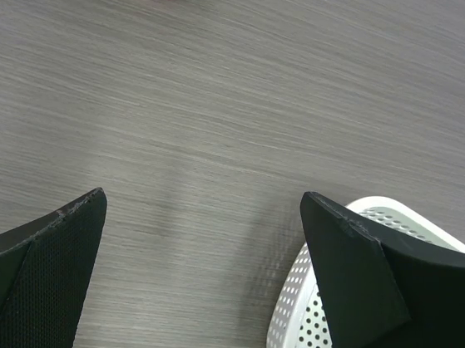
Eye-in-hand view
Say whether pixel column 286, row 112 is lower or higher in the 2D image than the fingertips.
Higher.
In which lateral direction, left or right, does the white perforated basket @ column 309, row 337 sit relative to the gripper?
Right.
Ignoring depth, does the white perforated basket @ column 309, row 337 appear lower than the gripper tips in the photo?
Yes.
